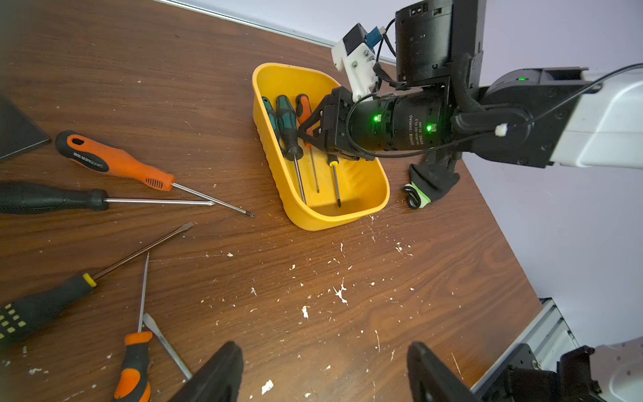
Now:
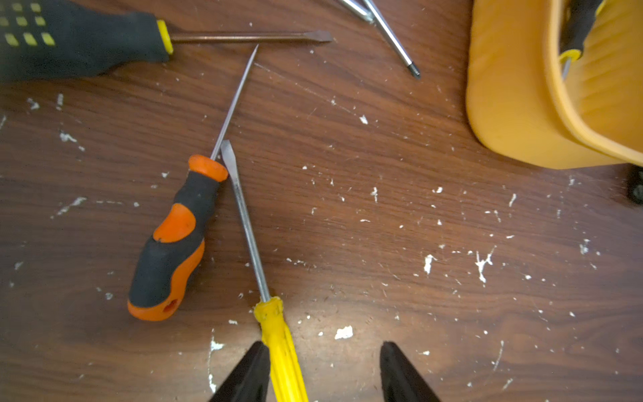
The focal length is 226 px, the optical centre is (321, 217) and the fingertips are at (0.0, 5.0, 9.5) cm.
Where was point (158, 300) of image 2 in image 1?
out of view
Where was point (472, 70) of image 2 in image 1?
[281, 199]
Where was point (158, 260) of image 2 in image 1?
out of view
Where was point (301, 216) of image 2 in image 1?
[210, 331]
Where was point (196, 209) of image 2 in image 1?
[138, 366]
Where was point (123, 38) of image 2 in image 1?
[64, 296]
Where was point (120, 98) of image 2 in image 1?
[66, 327]
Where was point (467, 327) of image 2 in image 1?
[348, 335]
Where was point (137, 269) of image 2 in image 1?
out of view
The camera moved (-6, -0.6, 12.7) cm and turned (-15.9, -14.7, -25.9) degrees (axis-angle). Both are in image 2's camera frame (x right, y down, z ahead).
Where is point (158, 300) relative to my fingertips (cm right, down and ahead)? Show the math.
Same point in image 1: out of view, so can't triangulate
Estimated depth: about 10.4 cm
Right of the camera: about -7.6 cm
Down from the camera: about 3.6 cm
From the fingertips = (right, down, depth) - fingertips = (-7.6, 3.6, 10.4) - (0.0, 5.0, 9.5) = (-7.6, -1.4, 0.9) cm
Between the fingers? no
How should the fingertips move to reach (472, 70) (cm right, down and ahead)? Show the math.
Same point in image 1: (281, 199)
Lens distortion: small
Without the rotation = (281, 199) rotated by (15.9, 14.7, 25.9) degrees = (364, 131)
Disparity in x = 364 - 472 = -108 px
Pixels from centre = 364 - 321 = 43 px
Depth = (focal length * move right - pixels from centre * move ahead) / disparity = (226 * (-6) - 43 * 12.7) / (-108) = (-1356 - 546.1) / (-108) = -1902.1 / (-108) = 17.6 cm
Right of the camera: about 11.7 cm
Down from the camera: about -10.7 cm
From the fingertips = (right, down, depth) - fingertips = (11.7, -10.7, 17.6) - (0.0, 5.0, 9.5) = (11.7, -15.7, 8.1) cm
Between the fingers? no
